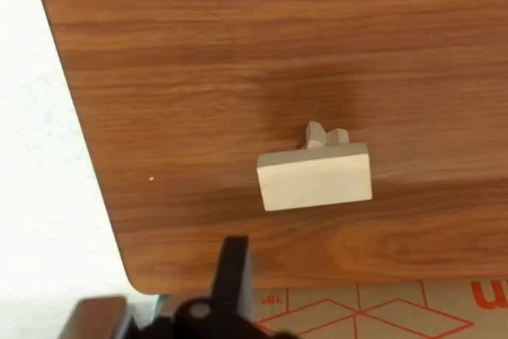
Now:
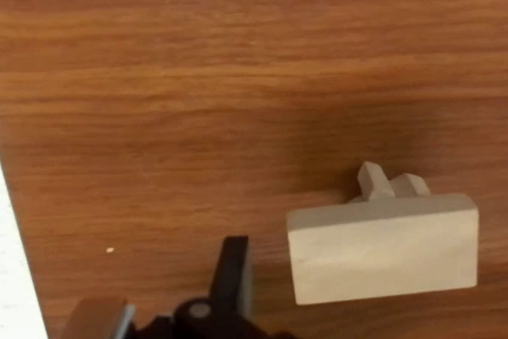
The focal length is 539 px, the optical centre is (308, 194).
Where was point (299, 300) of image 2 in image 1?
[267, 208]
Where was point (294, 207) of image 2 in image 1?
[264, 151]
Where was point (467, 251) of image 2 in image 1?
[364, 178]
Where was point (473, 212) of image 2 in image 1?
[366, 155]
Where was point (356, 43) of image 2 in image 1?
[300, 48]
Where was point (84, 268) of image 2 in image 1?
[134, 190]
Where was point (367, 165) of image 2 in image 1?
[311, 123]
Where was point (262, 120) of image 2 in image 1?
[243, 96]
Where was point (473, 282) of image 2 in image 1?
[369, 197]
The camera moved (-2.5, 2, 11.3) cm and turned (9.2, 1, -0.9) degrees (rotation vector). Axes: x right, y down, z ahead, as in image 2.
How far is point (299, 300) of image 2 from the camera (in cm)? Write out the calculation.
In image 1: (267, 208)
Lens distortion: small
With the camera's turn undone = (267, 208) rotated by (-9.2, -1, 0.9) degrees = (256, 295)
Disparity in x = 256 - 299 = -43 px
Pixels from centre = 256 - 308 = -52 px
Depth = (focal length * move right - pixels from centre * move ahead) / disparity = (539 * (-2.5) - (-52) * 11.3) / (-43) = (-1347.5 - (-587.6)) / (-43) = -759.9 / (-43) = 17.7 cm
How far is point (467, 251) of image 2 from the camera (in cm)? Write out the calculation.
In image 1: (364, 178)
Lens distortion: small
With the camera's turn undone = (364, 178) rotated by (-9.2, -1, 0.9) degrees = (354, 266)
Disparity in x = 354 - 467 = -113 px
Pixels from centre = 354 - 308 = 46 px
Depth = (focal length * move right - pixels from centre * move ahead) / disparity = (539 * (-2.5) - 46 * 11.3) / (-113) = (-1347.5 - 519.8) / (-113) = -1867.3 / (-113) = 16.5 cm
